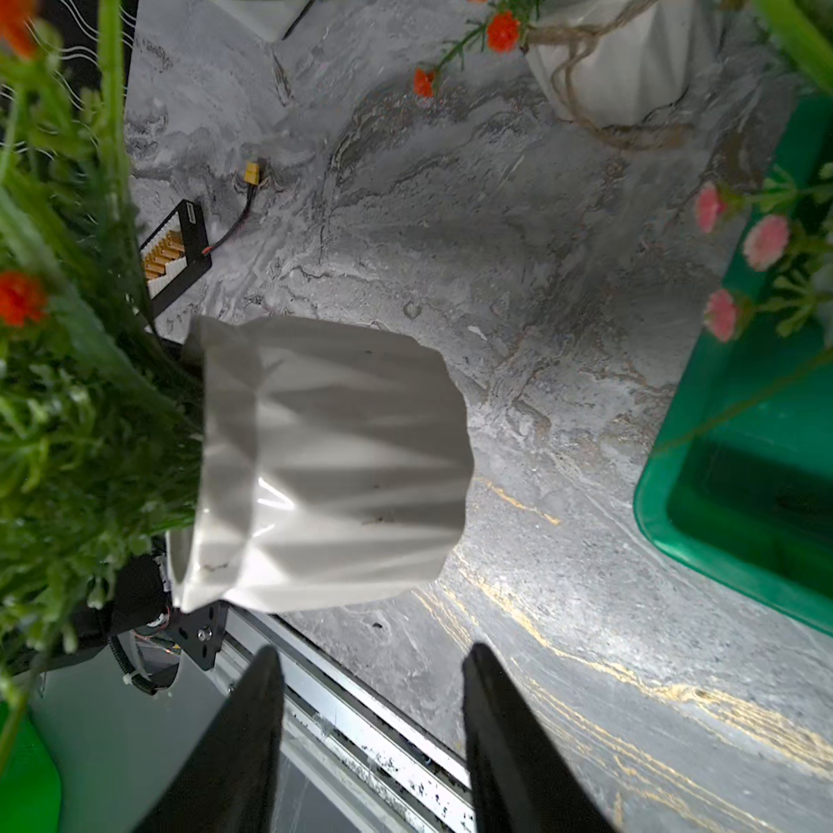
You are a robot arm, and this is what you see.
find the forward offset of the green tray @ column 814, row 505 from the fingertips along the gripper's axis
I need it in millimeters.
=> ~99mm
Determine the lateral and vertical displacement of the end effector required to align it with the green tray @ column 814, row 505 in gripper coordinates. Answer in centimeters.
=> right: 18.5cm, down: 3.5cm
